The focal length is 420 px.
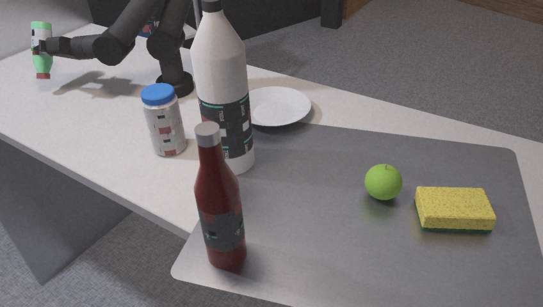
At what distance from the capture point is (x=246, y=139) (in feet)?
2.467

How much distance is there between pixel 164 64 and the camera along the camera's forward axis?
0.975 metres

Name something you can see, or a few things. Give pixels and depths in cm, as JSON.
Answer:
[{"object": "sponge", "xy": [454, 210], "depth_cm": 64.6}, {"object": "bottle", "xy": [223, 84], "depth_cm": 66.6}, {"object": "jar", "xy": [163, 119], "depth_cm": 77.7}]

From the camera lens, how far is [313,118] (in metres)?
0.922

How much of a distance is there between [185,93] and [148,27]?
41.09 inches

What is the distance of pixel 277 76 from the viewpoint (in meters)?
1.084

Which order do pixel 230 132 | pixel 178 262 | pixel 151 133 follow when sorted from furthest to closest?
pixel 151 133, pixel 230 132, pixel 178 262

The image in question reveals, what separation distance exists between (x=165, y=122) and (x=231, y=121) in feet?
0.486

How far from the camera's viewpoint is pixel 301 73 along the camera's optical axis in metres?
2.905

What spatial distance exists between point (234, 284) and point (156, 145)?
346 mm

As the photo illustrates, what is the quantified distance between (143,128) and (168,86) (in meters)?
0.173

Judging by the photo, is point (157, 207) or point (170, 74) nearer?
point (157, 207)

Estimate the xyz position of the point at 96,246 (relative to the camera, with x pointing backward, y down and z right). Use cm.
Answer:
(-176.5, 39.1, -73.5)

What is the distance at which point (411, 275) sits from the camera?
23.46 inches

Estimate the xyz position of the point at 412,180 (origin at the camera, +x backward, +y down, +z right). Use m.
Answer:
(-0.751, 0.049, 0.251)

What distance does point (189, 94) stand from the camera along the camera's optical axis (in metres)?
1.029

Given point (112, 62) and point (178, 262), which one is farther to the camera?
point (112, 62)

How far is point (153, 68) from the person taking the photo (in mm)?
1151
